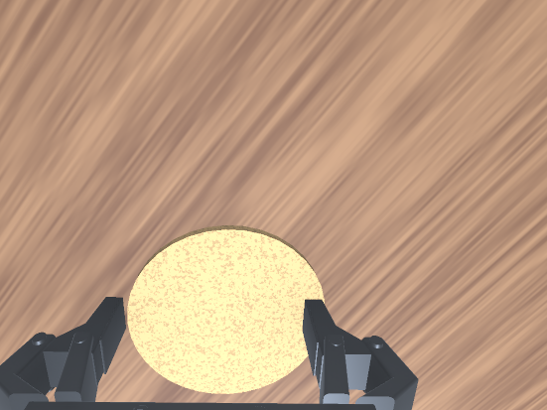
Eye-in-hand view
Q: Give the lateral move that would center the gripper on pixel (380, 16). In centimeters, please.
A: Right: 6.2 cm
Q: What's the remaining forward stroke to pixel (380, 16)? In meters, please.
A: 0.007 m
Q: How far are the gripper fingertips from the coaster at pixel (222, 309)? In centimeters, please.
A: 0.5 cm
